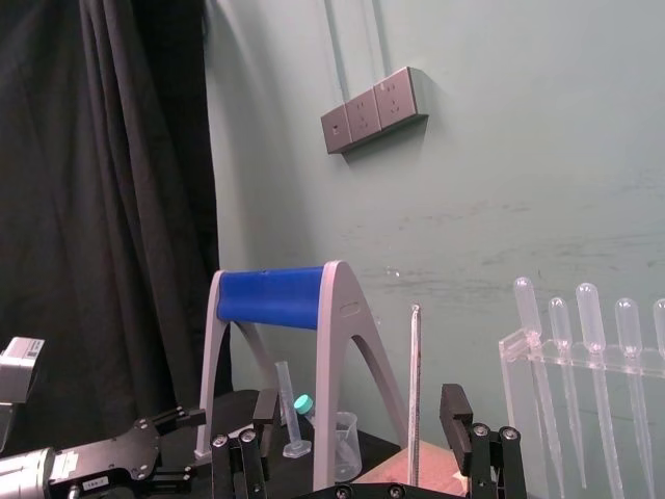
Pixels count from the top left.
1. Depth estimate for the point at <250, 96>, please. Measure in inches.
about 47 inches
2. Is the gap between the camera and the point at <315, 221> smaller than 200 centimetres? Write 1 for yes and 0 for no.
1
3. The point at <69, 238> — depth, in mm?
about 1109 millimetres
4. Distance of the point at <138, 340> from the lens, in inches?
about 40 inches
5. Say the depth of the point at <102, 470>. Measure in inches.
about 15 inches
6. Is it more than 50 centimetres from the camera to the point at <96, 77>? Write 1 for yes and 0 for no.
1
